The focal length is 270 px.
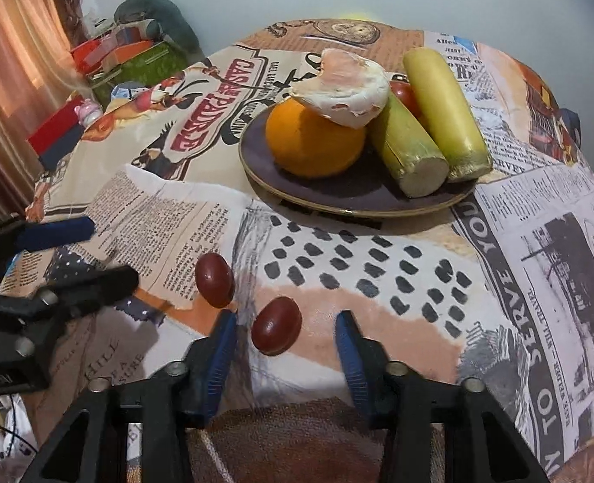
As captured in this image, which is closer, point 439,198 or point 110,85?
point 439,198

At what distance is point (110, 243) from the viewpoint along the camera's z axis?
0.582ft

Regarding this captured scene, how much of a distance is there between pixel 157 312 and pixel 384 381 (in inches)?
4.91

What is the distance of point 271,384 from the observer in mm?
107

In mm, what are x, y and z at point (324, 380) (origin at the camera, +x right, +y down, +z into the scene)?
(13, 62, 108)

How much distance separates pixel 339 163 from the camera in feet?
0.527

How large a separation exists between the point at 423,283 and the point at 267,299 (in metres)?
0.085

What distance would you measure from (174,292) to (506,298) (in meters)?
0.200

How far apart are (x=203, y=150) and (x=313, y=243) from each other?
5.77 inches

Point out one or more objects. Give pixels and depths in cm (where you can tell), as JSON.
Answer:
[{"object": "dark plate", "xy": [348, 196], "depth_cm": 16.4}, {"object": "curtain", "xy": [1, 61]}]

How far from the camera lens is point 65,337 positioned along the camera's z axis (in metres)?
0.123

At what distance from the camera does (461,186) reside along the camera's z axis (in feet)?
0.481

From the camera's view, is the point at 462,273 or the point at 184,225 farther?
the point at 184,225

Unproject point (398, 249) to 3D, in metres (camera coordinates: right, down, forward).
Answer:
(0.058, 0.004, 0.146)

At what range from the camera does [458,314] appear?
0.400 feet

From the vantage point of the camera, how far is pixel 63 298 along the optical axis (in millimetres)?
74

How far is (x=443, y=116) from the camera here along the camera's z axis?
0.457 ft

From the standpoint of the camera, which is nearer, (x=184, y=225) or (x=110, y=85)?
(x=184, y=225)
